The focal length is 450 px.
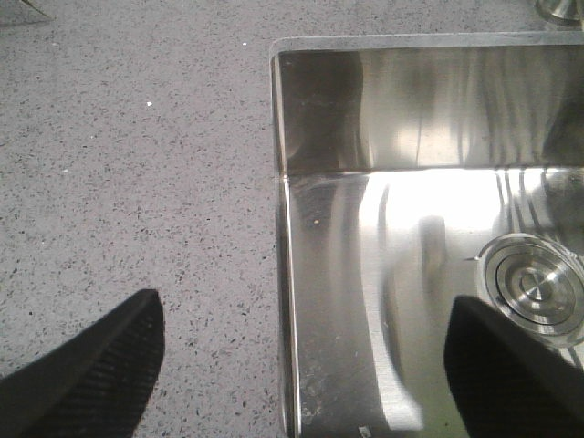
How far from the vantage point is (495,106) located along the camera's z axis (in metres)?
0.478

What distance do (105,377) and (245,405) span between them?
0.176 m

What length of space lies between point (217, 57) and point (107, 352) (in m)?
0.355

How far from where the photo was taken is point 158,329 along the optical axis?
116 millimetres

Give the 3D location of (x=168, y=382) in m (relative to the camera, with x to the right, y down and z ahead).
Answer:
(-0.062, 0.102, 0.251)

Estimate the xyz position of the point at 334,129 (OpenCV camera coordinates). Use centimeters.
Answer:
(5.6, -7.2, 46.9)

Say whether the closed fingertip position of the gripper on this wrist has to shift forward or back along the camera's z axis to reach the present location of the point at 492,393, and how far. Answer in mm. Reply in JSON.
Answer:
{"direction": "back", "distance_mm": 26}

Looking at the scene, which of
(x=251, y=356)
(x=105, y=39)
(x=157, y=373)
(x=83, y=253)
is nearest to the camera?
(x=157, y=373)

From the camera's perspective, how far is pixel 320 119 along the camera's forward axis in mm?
462

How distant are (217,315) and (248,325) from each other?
2.0 centimetres

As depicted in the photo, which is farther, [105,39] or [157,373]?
[105,39]

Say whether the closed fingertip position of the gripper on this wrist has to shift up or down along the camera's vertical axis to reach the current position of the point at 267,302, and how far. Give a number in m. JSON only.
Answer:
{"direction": "down", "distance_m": 0.034}

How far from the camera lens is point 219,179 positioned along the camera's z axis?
0.328 metres

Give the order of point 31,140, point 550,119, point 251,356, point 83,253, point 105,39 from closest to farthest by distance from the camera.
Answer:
1. point 251,356
2. point 83,253
3. point 31,140
4. point 105,39
5. point 550,119

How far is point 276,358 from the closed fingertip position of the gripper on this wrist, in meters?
0.151

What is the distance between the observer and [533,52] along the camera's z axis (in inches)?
17.24

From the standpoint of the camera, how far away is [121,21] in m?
0.432

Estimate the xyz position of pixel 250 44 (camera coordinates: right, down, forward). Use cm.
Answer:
(-2.8, -14.3, 41.8)

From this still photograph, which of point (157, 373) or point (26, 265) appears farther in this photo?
point (26, 265)

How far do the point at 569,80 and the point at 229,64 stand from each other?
34.3cm

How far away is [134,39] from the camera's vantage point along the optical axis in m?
0.416

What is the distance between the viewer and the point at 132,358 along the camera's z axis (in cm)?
10.0

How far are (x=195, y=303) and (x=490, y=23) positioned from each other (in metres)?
0.389

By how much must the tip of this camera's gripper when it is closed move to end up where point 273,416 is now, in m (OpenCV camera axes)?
(-0.004, 0.087, 0.123)

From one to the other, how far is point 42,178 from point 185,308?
15.0 cm

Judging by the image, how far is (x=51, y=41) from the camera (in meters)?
0.412

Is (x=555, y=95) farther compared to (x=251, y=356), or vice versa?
(x=555, y=95)
